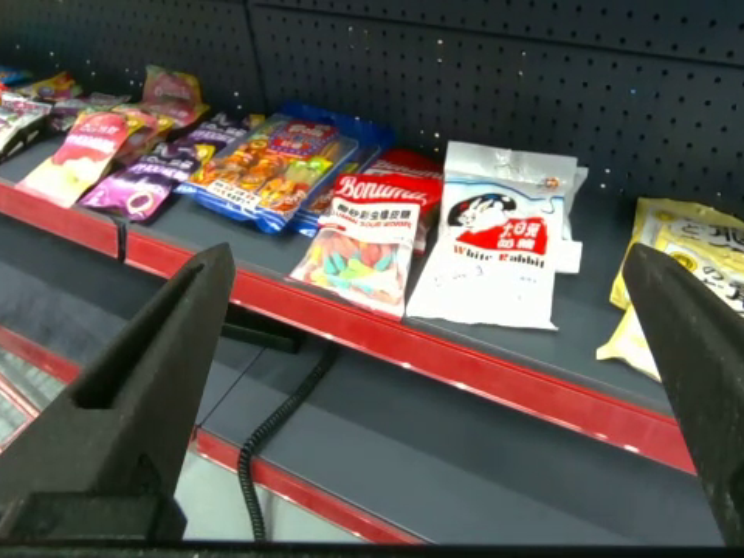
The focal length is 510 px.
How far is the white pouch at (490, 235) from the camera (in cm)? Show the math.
Actual size: about 14.3 cm
Opposite edges: (439, 229), (580, 248)
Apparent size = sqrt((580 - 439)^2 + (248 - 229)^2) = 142 px
Depth = focal length * actual size / apparent size = 510 * 14.3 / 142 = 51.4 cm
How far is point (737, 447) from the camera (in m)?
0.083
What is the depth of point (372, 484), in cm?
80.0
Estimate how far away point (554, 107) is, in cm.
60.1
